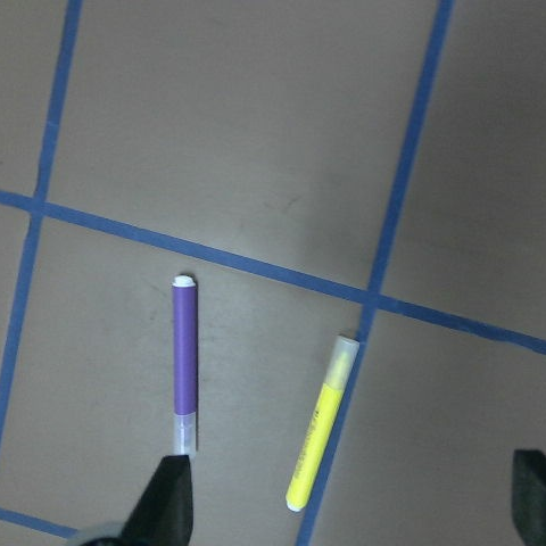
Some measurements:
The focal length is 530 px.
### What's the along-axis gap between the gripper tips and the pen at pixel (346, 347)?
21.1 centimetres.

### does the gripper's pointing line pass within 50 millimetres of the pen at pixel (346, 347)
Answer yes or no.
Yes.

